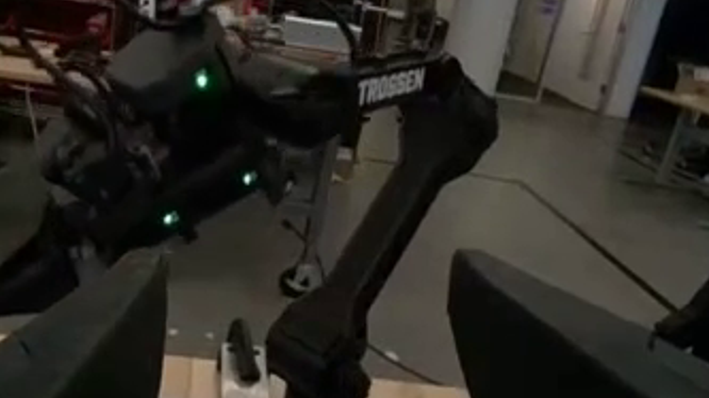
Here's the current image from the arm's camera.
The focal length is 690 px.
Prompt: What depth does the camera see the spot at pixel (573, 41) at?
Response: 20 ft.

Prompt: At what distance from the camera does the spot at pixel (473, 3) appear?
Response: 18 ft.

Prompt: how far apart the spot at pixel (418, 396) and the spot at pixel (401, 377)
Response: 5 ft.

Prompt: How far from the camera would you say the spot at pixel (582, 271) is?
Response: 12 ft.

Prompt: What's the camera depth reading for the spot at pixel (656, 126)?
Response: 20 ft.

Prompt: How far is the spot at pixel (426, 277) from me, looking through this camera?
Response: 11 ft.

